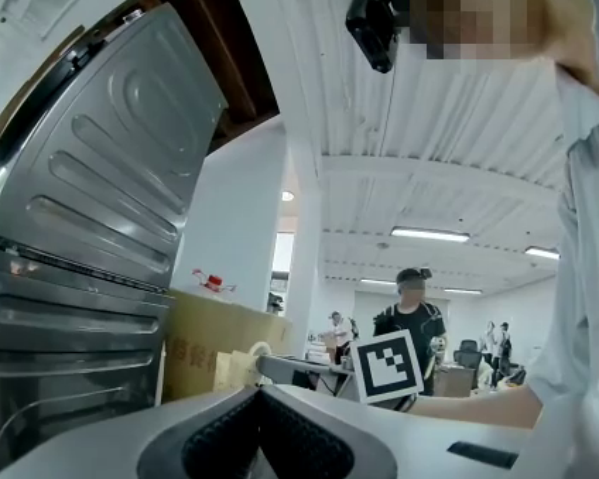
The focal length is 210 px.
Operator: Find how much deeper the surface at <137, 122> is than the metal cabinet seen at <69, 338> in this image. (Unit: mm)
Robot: 185 millimeters.
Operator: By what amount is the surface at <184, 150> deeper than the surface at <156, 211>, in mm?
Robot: 105 millimeters.
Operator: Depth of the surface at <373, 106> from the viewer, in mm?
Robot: 1786 millimeters.
